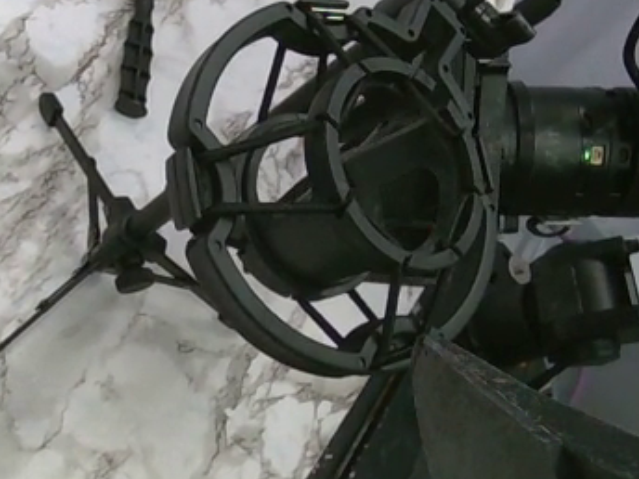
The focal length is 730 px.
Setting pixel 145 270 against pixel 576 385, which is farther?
pixel 576 385

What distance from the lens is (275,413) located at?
48.9cm

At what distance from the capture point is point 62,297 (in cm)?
41.7

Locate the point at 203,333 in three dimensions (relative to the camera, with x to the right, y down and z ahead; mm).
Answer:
(-77, 62, 473)

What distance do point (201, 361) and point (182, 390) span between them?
0.081 feet

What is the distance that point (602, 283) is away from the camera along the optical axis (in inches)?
21.17

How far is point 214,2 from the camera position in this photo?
0.584 m

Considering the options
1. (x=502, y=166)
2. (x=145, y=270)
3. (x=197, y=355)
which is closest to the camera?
(x=502, y=166)

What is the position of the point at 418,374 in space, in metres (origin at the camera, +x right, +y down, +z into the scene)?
(0.020, 0.027, 0.149)

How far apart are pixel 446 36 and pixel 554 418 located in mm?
165

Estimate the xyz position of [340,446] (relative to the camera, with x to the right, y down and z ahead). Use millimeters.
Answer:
(14, 147, 516)

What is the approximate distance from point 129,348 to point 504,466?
0.361m

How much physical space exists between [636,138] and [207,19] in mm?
367

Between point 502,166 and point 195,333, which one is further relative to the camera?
point 195,333

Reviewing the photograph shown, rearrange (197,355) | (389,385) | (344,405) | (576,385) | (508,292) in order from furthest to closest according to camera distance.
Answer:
(576,385) > (508,292) > (389,385) > (344,405) > (197,355)

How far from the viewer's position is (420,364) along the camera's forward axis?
15.0 centimetres

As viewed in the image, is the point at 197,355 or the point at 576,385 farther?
the point at 576,385

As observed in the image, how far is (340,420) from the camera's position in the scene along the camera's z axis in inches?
20.60

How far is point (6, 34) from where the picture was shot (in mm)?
451

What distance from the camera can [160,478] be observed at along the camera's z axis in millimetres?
419

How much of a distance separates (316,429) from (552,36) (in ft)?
1.645

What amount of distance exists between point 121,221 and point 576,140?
8.77 inches

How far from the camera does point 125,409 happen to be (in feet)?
1.376
